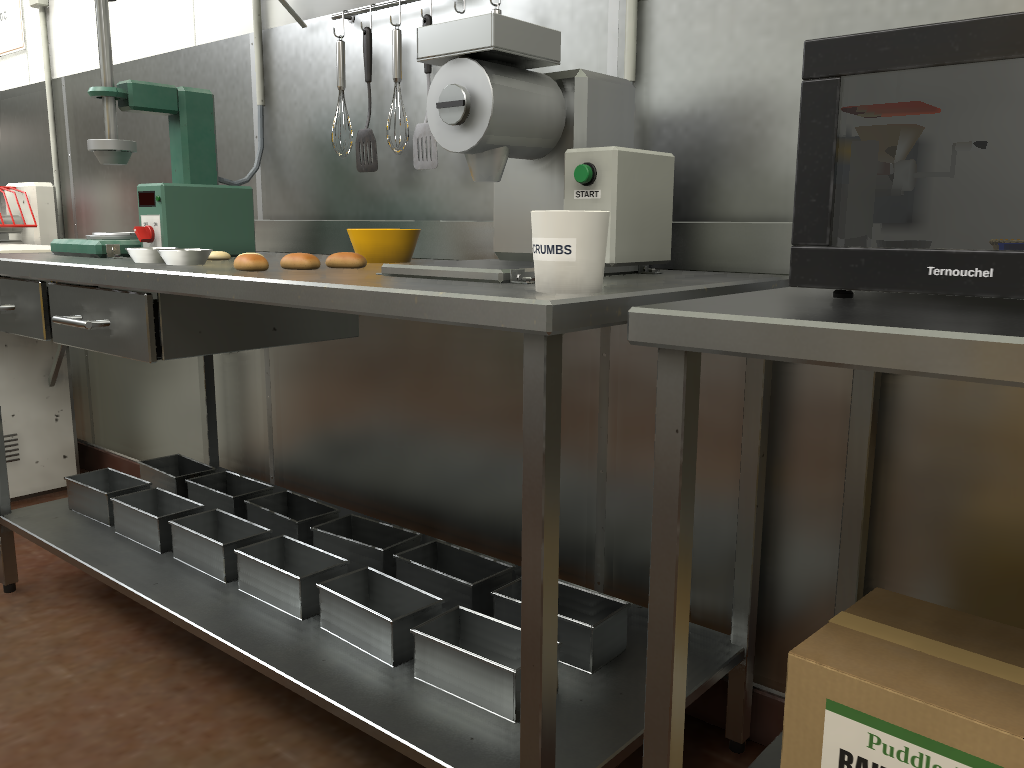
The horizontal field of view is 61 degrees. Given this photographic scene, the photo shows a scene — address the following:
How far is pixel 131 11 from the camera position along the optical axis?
2.812 m

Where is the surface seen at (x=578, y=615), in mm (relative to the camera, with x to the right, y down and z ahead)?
(126, 438, 1645)

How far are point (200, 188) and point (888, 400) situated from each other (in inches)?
61.05

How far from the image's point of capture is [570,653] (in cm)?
152.3

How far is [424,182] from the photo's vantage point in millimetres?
2060

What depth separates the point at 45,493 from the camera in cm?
317.4

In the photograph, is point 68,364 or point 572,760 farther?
point 68,364

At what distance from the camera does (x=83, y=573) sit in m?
2.469

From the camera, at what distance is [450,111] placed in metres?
1.307

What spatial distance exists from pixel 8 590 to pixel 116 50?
176.4 cm

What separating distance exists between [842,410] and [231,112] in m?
1.916

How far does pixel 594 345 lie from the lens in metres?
1.807

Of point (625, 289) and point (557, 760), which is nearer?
point (625, 289)

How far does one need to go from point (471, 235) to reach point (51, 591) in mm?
1510

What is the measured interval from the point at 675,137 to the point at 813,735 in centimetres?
105.1

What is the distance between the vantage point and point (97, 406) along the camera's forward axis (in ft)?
11.013

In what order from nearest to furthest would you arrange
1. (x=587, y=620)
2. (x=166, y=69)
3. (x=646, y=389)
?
1. (x=587, y=620)
2. (x=646, y=389)
3. (x=166, y=69)

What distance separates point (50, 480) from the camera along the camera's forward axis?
3167mm

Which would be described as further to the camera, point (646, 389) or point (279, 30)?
point (279, 30)

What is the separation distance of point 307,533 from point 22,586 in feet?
3.146

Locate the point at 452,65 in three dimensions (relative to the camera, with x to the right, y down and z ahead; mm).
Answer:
(-90, -480, 1312)

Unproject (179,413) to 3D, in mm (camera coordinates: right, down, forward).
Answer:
(-1130, 100, 2956)

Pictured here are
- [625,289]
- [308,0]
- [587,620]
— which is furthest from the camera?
[308,0]
